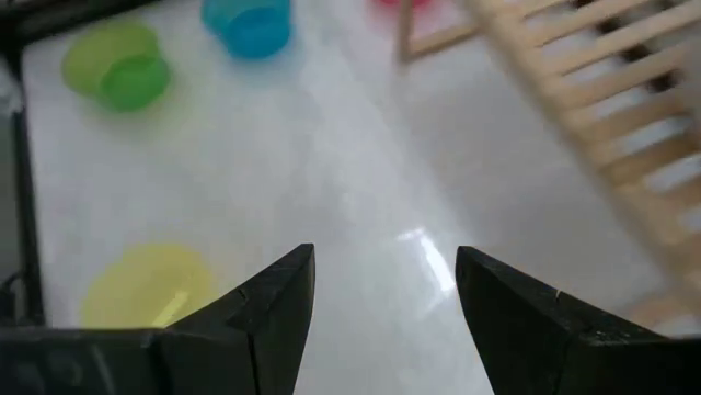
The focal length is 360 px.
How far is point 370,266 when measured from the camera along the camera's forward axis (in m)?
0.38

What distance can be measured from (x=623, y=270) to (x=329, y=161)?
13.29 inches

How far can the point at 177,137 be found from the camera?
1.520ft

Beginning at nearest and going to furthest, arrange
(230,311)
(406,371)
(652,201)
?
(230,311), (652,201), (406,371)

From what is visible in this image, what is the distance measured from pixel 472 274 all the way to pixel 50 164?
0.58m

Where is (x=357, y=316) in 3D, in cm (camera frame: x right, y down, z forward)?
(0.3, 12.1, 36.1)

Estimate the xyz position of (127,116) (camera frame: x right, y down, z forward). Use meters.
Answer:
(-0.315, -0.113, 0.483)

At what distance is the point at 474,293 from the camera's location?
0.297 feet

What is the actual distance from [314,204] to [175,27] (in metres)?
0.38

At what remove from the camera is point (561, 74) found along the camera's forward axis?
0.24 meters

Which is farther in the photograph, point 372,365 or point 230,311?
point 372,365

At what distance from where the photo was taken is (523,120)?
43.3cm

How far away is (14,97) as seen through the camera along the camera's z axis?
19.16 inches

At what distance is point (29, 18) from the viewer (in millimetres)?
539

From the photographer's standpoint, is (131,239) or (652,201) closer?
(652,201)

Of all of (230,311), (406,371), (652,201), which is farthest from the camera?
(406,371)

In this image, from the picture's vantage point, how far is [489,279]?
8.3cm

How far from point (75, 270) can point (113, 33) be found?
14.35 inches

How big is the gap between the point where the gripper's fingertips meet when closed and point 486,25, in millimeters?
241

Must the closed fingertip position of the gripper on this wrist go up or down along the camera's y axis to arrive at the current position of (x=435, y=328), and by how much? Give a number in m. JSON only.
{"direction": "down", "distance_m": 0.111}

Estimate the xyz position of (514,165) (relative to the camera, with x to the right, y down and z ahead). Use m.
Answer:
(0.187, -0.039, 0.411)

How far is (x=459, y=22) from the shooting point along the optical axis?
19.67 inches

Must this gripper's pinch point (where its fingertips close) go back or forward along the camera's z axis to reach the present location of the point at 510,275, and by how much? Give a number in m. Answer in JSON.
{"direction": "back", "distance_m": 0.028}

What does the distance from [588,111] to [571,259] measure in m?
0.20

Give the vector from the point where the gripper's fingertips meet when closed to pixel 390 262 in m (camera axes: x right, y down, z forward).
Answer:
(0.028, 0.050, 0.270)

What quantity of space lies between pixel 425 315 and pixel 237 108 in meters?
0.35

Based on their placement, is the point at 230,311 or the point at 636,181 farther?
the point at 636,181
